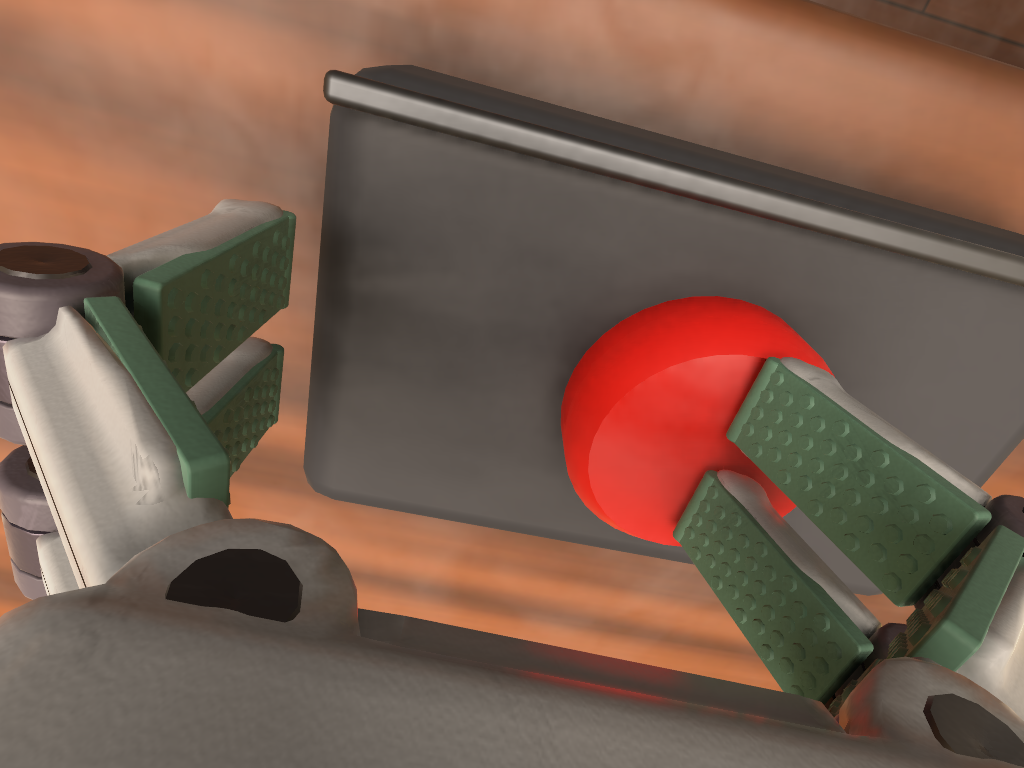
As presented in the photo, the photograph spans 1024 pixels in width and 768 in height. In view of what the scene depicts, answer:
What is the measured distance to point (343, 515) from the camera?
23.5 cm

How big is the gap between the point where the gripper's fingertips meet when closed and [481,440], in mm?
31

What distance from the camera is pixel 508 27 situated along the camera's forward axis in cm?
14.8

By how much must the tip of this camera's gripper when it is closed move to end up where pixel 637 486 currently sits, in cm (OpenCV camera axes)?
(2.6, 2.3, 0.5)

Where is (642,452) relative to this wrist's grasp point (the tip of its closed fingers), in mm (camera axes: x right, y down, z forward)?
(26, 14, 0)

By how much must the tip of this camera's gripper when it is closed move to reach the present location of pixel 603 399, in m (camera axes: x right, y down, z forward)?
(0.017, 0.002, -0.003)

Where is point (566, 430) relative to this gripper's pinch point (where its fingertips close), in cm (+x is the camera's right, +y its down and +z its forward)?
(0.9, 1.0, 0.7)

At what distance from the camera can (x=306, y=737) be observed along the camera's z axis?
29 millimetres

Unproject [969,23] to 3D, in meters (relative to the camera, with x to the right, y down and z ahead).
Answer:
(0.630, -0.496, 0.781)

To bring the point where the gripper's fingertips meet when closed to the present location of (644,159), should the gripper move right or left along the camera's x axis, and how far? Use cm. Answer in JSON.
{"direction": "right", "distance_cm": 2.3}

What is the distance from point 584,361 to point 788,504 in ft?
0.200

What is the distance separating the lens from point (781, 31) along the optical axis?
149 mm

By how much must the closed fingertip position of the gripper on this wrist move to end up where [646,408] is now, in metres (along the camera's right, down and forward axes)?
(0.026, 0.004, -0.005)

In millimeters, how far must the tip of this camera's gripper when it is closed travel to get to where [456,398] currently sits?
26

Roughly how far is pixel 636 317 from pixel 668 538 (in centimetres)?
5.7

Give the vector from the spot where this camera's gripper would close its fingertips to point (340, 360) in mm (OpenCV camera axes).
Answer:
(-47, -7, 13)

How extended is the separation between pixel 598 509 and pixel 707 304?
0.056 meters

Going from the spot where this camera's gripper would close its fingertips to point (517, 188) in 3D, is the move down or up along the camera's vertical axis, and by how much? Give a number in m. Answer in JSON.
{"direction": "up", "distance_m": 0.043}

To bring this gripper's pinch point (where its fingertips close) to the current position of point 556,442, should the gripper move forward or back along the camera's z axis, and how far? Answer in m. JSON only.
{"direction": "forward", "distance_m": 0.025}

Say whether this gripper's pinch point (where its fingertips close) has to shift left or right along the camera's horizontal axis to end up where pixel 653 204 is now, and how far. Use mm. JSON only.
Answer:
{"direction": "right", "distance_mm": 27}
